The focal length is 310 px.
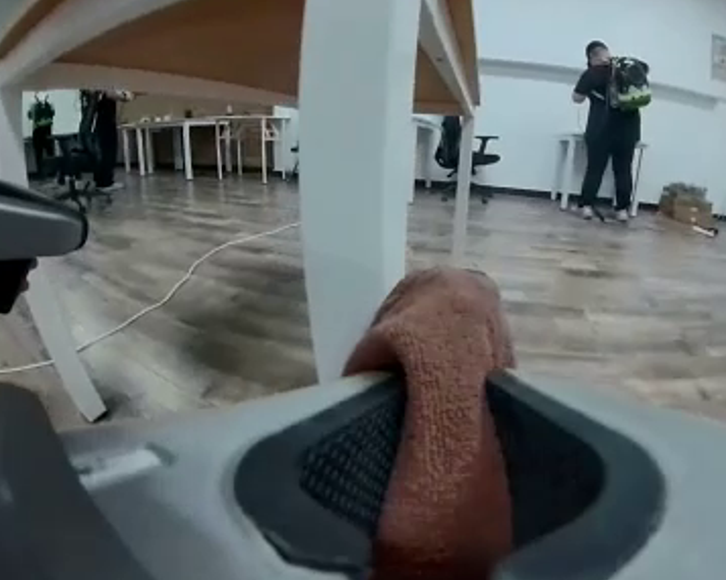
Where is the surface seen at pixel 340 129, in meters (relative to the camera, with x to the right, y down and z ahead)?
(-0.014, -0.076, 0.139)

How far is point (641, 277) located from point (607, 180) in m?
2.181

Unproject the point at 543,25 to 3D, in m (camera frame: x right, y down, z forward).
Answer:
(1.642, -2.583, 1.919)

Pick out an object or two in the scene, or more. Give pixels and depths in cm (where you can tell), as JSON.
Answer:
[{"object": "leg", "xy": [358, 121], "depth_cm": 13.3}, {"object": "person", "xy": [609, 133], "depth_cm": 168.0}, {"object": "cloth", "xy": [436, 446]}]

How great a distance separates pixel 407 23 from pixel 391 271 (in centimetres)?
14.0

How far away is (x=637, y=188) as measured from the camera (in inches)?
78.53

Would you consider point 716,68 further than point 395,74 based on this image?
Yes

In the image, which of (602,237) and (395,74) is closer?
(395,74)

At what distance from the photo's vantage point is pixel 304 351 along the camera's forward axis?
2.984ft

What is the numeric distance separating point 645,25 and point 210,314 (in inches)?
165.49

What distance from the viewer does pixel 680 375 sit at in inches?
22.98

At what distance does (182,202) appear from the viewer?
2.570m

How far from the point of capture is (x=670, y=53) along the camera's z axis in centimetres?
145.5

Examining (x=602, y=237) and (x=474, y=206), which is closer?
(x=602, y=237)

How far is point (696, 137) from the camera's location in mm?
1740

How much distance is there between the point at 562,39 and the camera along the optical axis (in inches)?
75.39

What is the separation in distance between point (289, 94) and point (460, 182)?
75.1cm

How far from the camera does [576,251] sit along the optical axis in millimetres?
1443
